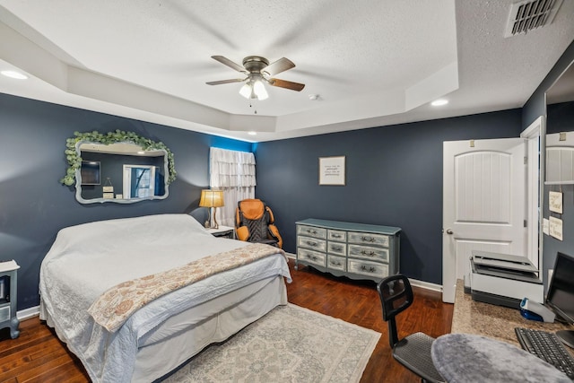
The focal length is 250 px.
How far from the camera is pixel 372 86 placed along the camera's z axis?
9.89 feet

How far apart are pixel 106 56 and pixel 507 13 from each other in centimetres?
298

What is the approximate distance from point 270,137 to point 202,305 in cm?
342

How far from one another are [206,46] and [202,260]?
1947 millimetres

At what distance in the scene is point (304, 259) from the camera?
423 cm

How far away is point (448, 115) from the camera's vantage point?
10.8 feet

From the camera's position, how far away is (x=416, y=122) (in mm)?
3650

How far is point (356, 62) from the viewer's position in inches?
94.0

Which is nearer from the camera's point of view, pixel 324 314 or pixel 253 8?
pixel 253 8

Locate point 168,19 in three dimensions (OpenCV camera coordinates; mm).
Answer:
(-836, -1212, 1787)

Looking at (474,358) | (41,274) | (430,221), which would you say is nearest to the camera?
(474,358)

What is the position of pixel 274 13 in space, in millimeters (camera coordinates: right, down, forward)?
(-82, -1203, 1712)

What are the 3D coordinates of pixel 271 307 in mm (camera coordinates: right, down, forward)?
(-178, 1312, 2879)

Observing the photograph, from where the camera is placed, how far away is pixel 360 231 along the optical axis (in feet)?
11.9

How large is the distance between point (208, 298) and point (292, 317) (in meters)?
1.08

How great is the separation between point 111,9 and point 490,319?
9.81 ft

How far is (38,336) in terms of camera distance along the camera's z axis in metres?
2.43

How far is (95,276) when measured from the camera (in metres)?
2.12

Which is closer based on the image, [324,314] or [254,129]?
[324,314]

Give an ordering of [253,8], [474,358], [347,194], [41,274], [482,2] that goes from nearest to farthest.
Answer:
[474,358]
[482,2]
[253,8]
[41,274]
[347,194]

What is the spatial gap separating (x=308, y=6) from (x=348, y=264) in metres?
3.18

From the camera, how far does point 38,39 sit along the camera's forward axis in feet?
6.72
